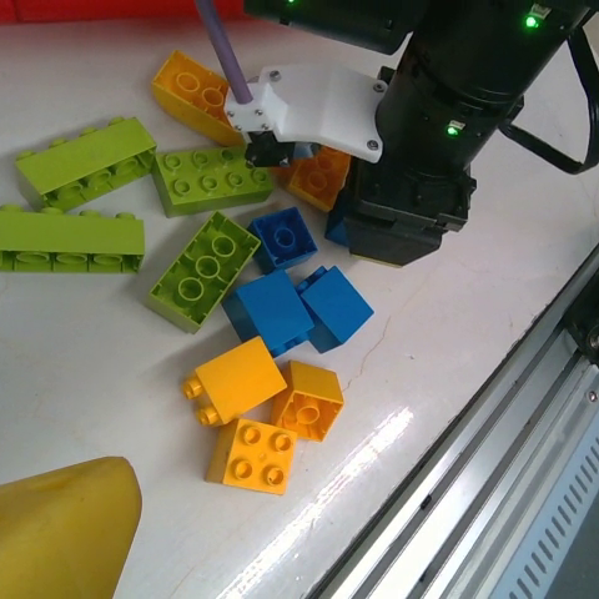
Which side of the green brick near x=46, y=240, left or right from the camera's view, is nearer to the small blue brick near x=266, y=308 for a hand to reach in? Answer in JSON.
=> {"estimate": "right"}
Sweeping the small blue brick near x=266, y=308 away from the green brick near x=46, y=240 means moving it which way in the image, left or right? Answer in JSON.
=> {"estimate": "right"}
